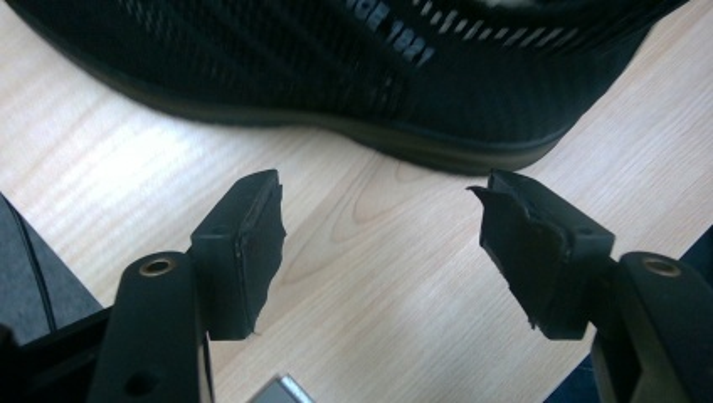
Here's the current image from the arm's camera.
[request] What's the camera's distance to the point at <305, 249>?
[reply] Around 7 in
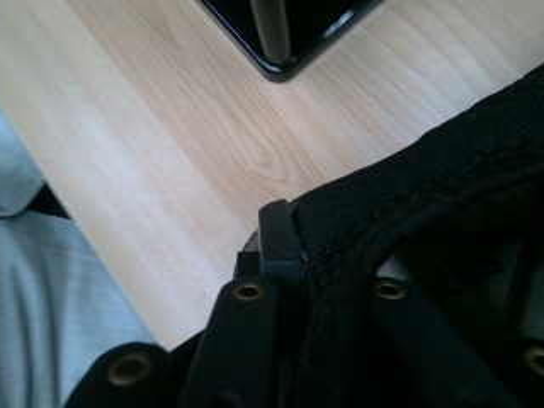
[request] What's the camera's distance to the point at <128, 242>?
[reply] Around 9 in
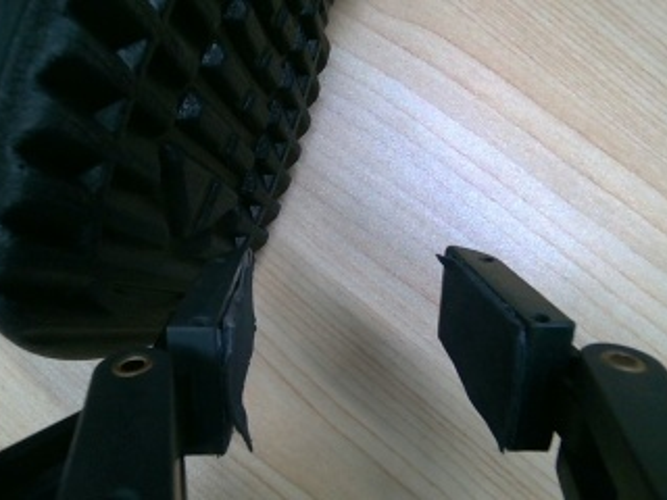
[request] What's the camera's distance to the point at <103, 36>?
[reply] Around 2 in
